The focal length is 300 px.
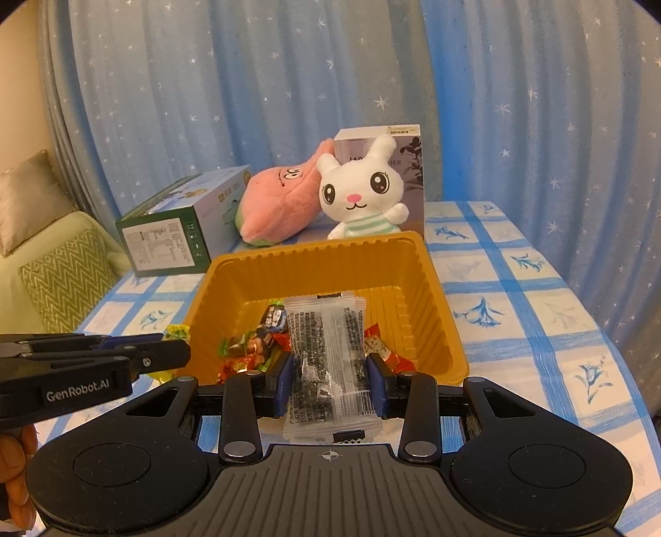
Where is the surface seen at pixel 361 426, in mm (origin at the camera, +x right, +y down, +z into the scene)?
(14, 60, 122)

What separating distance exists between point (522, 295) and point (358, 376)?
1.091 feet

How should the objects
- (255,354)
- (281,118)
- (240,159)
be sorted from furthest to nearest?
(240,159)
(281,118)
(255,354)

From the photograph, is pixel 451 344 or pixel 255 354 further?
pixel 255 354

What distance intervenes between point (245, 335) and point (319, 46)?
658 mm

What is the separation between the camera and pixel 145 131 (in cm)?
83.9

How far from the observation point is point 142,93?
2.436 ft

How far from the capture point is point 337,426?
0.122 m

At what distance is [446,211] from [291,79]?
1.564 feet

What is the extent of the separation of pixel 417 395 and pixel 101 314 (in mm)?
589

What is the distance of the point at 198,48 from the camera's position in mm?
584

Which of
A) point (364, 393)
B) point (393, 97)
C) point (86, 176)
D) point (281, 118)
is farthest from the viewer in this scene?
point (86, 176)

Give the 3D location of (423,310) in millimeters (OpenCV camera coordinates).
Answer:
(98, 25, 311)

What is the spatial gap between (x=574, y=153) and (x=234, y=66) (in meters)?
0.851

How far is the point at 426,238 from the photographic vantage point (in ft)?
1.672

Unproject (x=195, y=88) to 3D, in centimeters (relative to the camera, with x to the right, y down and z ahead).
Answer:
(-36.4, -53.5, 65.6)

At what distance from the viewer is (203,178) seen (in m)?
0.622

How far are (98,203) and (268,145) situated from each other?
0.979 metres

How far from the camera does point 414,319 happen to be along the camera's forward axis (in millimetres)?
333

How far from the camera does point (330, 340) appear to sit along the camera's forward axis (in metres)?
0.143

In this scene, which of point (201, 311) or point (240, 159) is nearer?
point (201, 311)

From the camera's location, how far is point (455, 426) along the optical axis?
0.753ft

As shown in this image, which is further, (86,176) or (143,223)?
(86,176)
